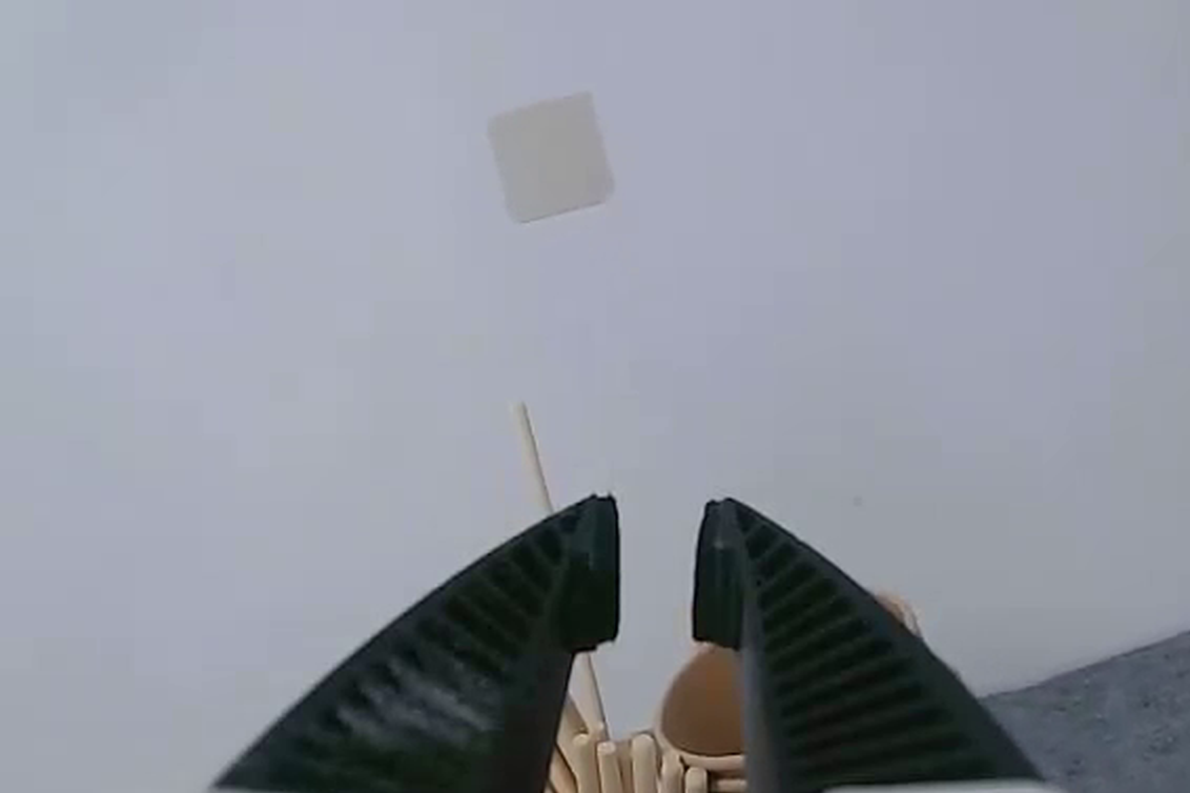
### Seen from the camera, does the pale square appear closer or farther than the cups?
farther

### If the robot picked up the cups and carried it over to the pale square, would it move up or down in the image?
up

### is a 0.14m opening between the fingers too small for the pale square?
nope

